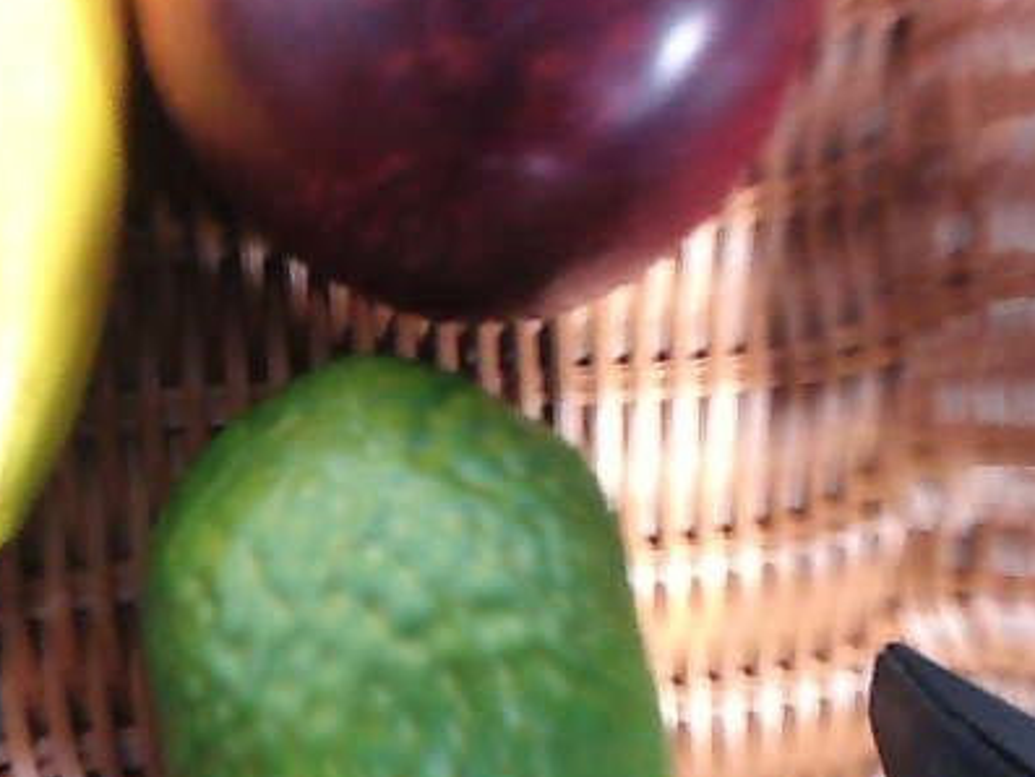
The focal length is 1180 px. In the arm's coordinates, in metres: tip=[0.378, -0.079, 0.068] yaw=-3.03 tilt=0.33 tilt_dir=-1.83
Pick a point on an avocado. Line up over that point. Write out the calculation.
Avocado: pixel (405, 689)
Where the gripper would land: (449, 684)
Offset right in the picture: about -0.006 m
Offset up in the picture: about 0.006 m
Picture right, in the arm's axes = (cos(yaw), sin(yaw)) = (cos(-3.03), sin(-3.03)) = (-0.994, -0.111)
Picture up, in the arm's axes = (-sin(yaw), cos(yaw)) = (0.111, -0.994)
Move = offset right * picture right + offset up * picture up = -0.006 * (-0.994, -0.111) + 0.006 * (0.111, -0.994) = (0.007, -0.005) m
Target = tip + move = (0.378, -0.079) + (0.007, -0.005) = (0.385, -0.084) m
Length of the move = sqrt(0.007^2 + (-0.005)^2) = 0.009 m
Lined up already (within 0.02 m)? 0.009 < 0.02, so yes
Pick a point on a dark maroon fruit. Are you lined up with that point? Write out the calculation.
Dark maroon fruit: pixel (475, 9)
Where the gripper would land: (449, 684)
Offset right in the picture: about -0.001 m
Offset up in the picture: about 0.063 m
Picture right, in the arm's axes = (cos(yaw), sin(yaw)) = (cos(-3.03), sin(-3.03)) = (-0.994, -0.111)
Picture up, in the arm's axes = (-sin(yaw), cos(yaw)) = (0.111, -0.994)
Move = offset right * picture right + offset up * picture up = -0.001 * (-0.994, -0.111) + 0.063 * (0.111, -0.994) = (0.008, -0.063) m
Target = tip + move = (0.378, -0.079) + (0.008, -0.063) = (0.386, -0.142) m
Length of the move = sqrt(0.008^2 + (-0.063)^2) = 0.064 m
Lined up (within 0.02 m)? 0.064 >= 0.02, so no
